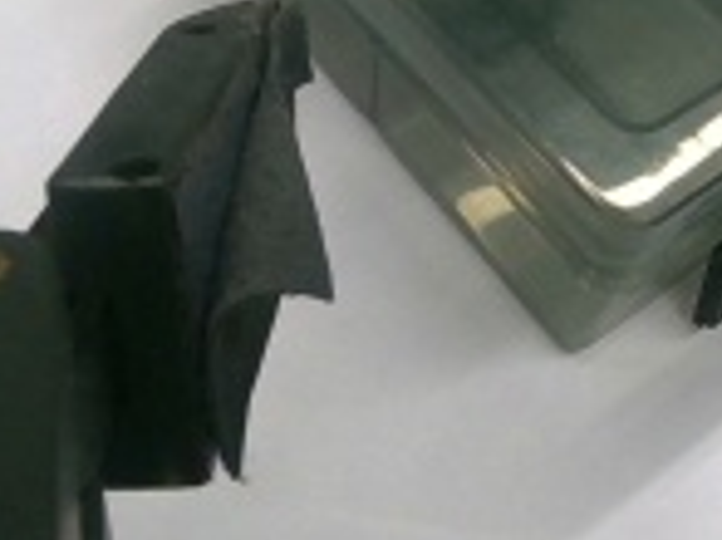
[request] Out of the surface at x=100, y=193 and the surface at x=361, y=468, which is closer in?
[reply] the surface at x=100, y=193
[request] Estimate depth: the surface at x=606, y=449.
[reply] 19.0 cm
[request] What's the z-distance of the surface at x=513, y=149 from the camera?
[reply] 17.0 cm
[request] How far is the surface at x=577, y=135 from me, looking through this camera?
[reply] 16.9 cm
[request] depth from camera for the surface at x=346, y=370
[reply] 19.6 cm
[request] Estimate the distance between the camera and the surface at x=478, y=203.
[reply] 19.7 cm
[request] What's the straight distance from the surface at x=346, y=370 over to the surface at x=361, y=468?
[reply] 1.8 cm
